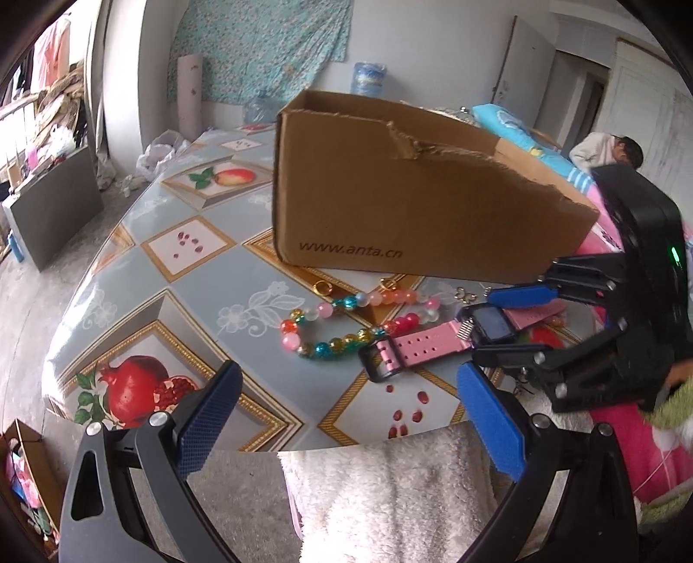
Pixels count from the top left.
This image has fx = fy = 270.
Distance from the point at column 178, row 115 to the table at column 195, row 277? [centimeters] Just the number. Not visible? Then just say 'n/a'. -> 205.3
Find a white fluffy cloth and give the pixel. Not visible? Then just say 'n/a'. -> column 390, row 498
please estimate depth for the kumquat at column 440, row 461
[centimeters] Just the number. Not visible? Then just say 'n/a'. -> n/a
